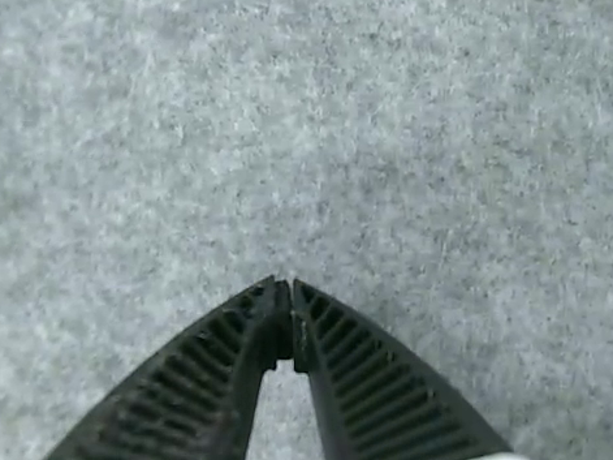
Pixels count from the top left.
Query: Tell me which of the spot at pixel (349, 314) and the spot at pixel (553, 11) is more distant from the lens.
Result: the spot at pixel (553, 11)
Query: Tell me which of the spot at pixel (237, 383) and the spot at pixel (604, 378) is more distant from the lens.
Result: the spot at pixel (604, 378)
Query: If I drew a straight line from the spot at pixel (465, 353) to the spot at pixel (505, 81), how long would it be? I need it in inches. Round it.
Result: 3 inches
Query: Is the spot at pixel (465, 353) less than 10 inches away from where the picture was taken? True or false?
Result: true
